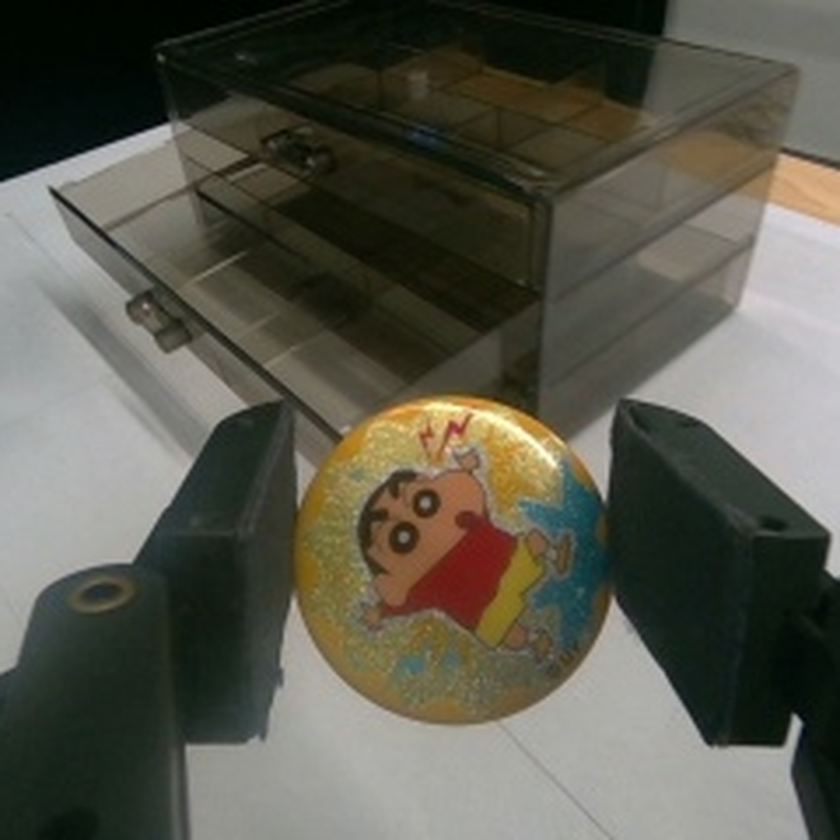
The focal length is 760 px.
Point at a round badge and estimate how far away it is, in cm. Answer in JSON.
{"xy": [453, 589], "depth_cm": 8.4}
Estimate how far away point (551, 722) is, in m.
0.204
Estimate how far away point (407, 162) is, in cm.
24.1
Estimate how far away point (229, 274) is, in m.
0.373
